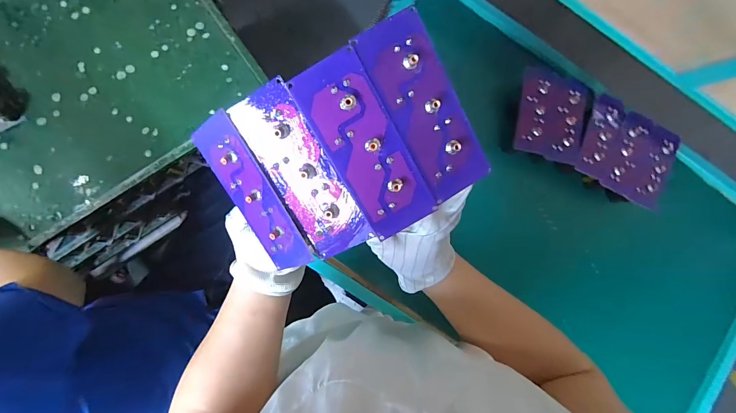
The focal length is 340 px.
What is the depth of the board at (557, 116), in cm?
55.0
